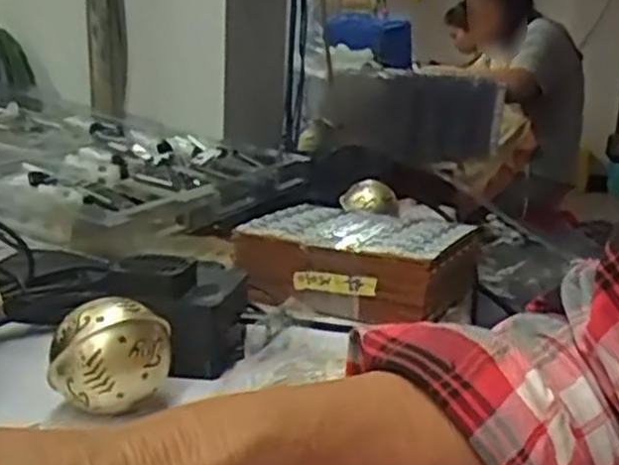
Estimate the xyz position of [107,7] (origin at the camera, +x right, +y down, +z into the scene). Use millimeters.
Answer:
(-243, -271, 973)

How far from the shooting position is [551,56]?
240.8 centimetres

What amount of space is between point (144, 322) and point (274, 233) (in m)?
0.197

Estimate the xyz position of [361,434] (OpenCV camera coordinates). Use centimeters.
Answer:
(1.7, 6.8, 26.0)

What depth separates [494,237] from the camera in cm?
226.6

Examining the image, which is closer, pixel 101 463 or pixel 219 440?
pixel 101 463

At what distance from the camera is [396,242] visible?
1.782 ft

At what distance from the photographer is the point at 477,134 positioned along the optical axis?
1372mm

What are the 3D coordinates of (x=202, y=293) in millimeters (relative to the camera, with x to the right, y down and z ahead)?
(-60, 35, 449)

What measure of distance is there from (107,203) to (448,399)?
1.295 ft

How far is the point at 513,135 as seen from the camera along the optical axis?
2450 mm

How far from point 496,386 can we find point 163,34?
3.253 feet

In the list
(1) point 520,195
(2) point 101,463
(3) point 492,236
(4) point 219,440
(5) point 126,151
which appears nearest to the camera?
(2) point 101,463

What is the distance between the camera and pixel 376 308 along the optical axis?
0.526 m

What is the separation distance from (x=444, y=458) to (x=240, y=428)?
0.076 metres

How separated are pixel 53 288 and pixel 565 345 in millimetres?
314

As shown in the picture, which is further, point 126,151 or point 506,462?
point 126,151

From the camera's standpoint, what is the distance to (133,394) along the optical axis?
0.375 metres

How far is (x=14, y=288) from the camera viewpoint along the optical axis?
0.489 meters

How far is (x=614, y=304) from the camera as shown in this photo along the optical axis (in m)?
0.303

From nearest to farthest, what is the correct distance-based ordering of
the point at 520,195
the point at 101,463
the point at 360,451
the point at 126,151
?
the point at 101,463 → the point at 360,451 → the point at 126,151 → the point at 520,195

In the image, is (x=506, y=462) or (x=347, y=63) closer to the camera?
(x=506, y=462)

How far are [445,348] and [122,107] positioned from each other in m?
0.914
